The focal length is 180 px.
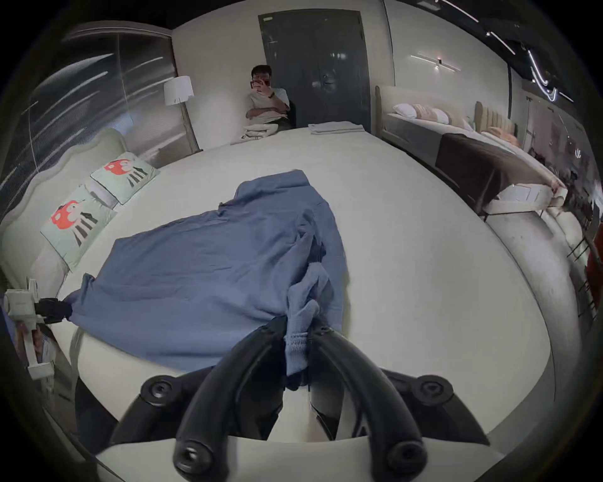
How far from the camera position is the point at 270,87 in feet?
3.83

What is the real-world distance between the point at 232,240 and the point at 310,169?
314mm

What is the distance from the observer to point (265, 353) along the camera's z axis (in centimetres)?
6.8

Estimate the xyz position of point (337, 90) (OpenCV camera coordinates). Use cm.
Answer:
(52.4, -221.9, 196.0)

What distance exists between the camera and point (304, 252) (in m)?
0.21

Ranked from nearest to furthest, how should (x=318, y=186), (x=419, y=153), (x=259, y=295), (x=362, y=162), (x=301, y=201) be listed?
(x=259, y=295), (x=301, y=201), (x=318, y=186), (x=362, y=162), (x=419, y=153)

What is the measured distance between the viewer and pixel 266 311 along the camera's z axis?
16.9cm

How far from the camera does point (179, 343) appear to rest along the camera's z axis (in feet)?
0.50

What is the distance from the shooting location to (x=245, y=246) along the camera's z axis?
0.26 metres

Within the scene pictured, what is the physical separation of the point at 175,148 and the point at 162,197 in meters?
1.96

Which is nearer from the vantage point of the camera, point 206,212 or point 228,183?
point 206,212

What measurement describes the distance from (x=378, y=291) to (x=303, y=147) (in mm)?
636

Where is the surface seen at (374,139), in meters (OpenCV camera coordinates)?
(0.335, -0.469, 0.688)

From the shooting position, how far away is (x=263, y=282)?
19.6 centimetres

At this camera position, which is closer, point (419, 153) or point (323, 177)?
point (323, 177)

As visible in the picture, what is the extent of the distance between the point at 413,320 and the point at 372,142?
2.371 feet

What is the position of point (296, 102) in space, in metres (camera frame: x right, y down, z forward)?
(-0.069, -2.032, 2.089)

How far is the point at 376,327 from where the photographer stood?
17.0 centimetres

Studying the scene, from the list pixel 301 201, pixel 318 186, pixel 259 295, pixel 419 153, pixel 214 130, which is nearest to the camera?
pixel 259 295

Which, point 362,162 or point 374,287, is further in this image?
point 362,162

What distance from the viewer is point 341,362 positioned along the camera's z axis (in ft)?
0.20

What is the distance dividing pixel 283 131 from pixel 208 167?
591mm

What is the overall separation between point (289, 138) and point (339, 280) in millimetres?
862
